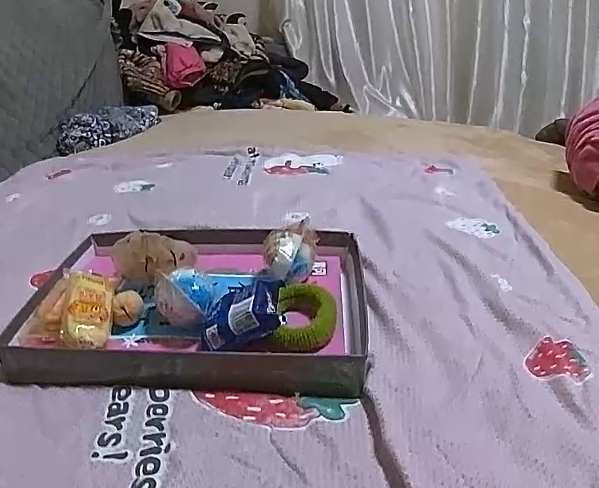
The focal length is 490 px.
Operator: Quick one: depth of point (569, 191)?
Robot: It's about 92.8 cm away.
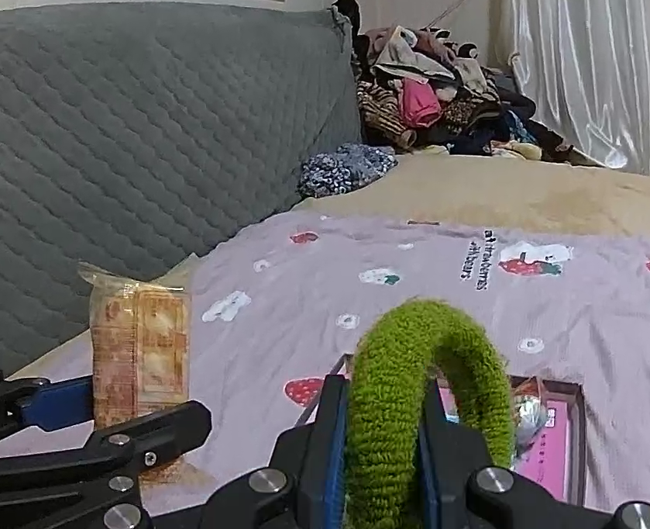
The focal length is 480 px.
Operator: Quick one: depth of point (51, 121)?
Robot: It's about 73.2 cm away.
